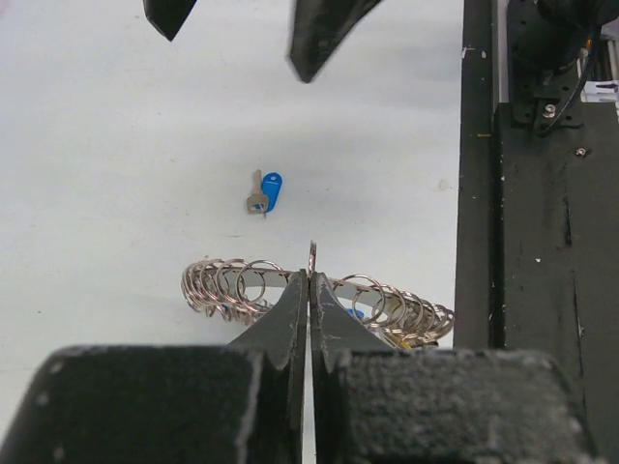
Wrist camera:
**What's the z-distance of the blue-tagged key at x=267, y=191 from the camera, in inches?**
approximately 16.2 in

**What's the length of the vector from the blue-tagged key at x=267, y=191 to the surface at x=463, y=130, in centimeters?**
approximately 23.2 cm

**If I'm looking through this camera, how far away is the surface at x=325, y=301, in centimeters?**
approximately 11.0 cm

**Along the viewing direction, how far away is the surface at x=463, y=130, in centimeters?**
approximately 42.5 cm

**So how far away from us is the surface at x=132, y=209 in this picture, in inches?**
approximately 16.8 in

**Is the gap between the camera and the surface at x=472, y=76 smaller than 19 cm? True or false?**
false

